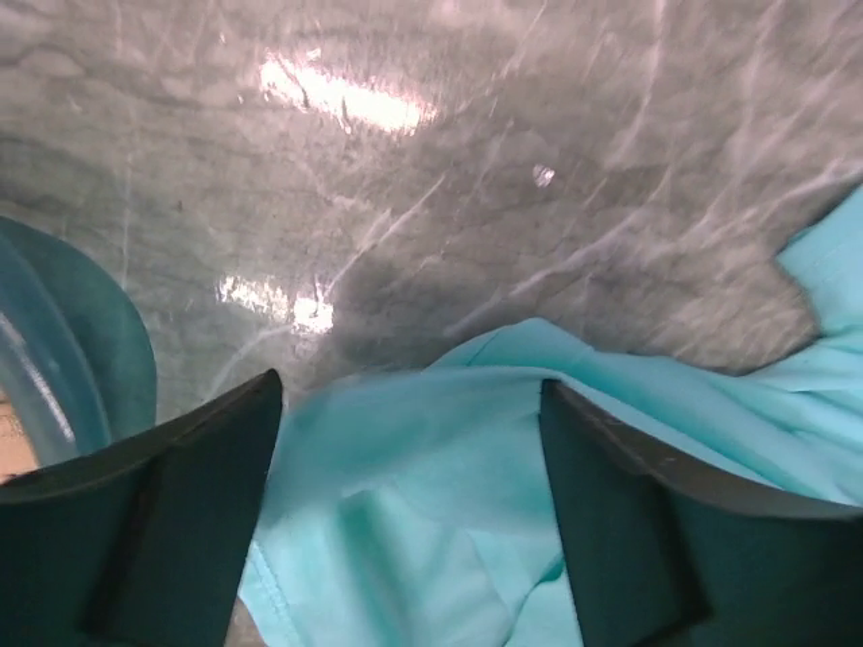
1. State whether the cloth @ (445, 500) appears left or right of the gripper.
right
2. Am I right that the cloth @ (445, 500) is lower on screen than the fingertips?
yes
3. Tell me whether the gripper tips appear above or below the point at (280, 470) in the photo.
above
